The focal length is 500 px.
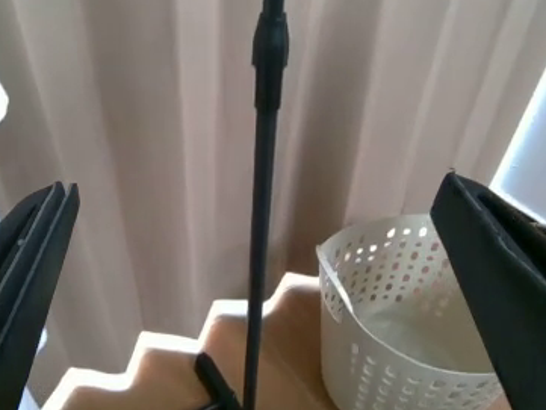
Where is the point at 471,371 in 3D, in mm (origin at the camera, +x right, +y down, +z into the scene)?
(426, 362, 1117)

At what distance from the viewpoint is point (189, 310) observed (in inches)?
42.27

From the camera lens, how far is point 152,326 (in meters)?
1.129

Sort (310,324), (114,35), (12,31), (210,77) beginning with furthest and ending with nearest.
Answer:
(310,324) → (210,77) → (114,35) → (12,31)

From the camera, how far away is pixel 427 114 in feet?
3.874

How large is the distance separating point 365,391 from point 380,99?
1.867 feet

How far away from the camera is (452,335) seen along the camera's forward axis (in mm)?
1187

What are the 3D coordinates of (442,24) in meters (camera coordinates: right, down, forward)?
(0.326, -0.351, 1.014)

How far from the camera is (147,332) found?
1.148 metres

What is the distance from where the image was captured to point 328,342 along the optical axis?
0.960 metres

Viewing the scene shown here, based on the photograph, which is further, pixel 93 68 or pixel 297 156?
pixel 297 156

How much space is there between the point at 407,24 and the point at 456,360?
29.05 inches

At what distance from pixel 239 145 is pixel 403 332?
2.082ft

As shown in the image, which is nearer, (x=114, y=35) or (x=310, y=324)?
(x=114, y=35)

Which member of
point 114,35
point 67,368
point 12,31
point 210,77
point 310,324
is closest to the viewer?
point 12,31

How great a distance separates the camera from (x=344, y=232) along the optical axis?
1039mm

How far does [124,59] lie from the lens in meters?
0.677

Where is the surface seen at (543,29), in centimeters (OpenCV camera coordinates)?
(62.4, -40.8, 123.3)

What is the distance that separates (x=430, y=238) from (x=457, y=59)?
387mm

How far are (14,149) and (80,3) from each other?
210 millimetres

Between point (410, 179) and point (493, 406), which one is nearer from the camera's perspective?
point (493, 406)

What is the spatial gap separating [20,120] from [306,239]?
79.0cm

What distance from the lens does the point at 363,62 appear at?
37.06 inches
